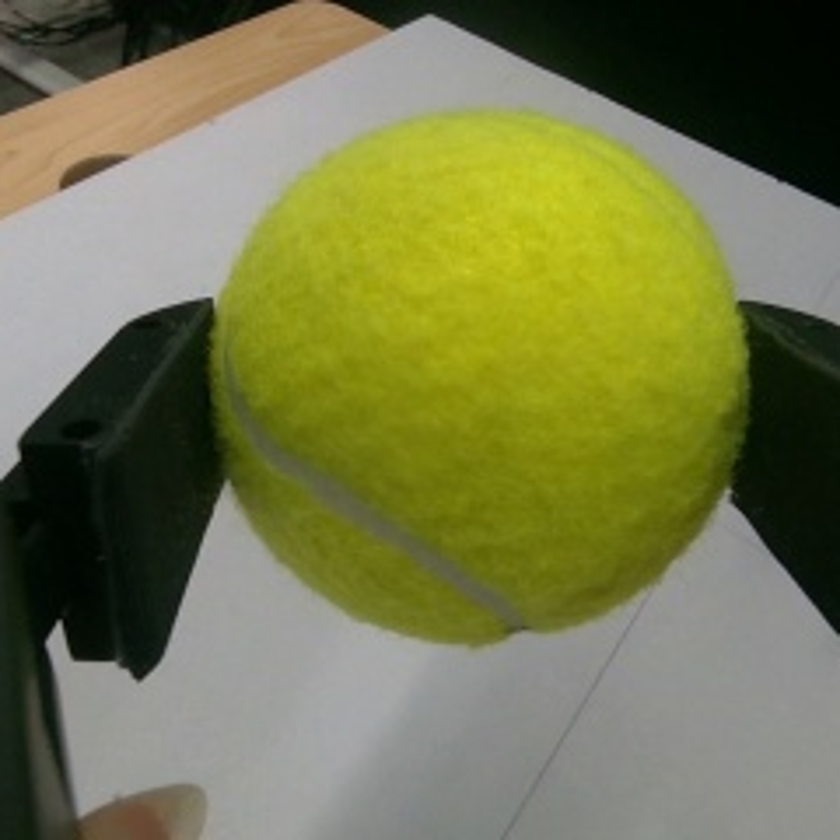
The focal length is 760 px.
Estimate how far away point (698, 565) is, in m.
0.26
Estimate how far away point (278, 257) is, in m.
0.07
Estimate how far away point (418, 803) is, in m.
0.20
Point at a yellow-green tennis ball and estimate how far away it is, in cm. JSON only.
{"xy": [481, 358], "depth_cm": 6.5}
